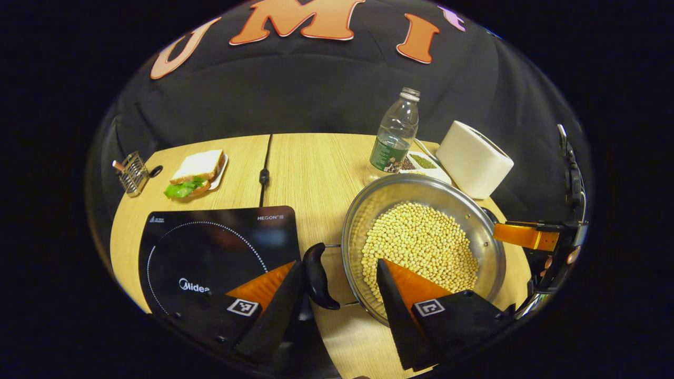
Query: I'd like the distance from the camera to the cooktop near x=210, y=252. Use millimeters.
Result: 153 mm.
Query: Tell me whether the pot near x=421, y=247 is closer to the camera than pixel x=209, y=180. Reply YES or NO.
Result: YES.
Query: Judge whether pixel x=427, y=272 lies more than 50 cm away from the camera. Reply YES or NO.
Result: NO.
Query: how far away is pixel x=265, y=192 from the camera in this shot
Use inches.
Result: 12.0 in.
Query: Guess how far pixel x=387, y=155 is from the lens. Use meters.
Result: 0.278 m.
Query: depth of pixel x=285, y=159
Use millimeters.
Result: 391 mm.
